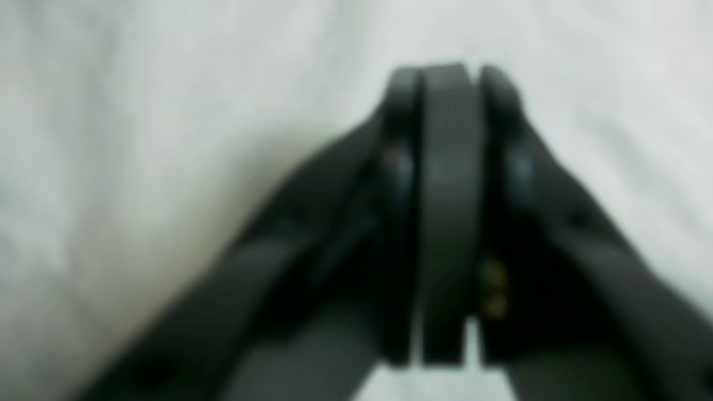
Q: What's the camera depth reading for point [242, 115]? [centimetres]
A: 16.2 centimeters.
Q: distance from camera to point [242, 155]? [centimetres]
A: 16.3 centimeters.
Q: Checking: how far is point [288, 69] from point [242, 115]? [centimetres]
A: 1.4 centimeters.
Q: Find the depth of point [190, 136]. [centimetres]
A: 16.3 centimeters.
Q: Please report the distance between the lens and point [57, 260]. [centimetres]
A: 16.9 centimeters.
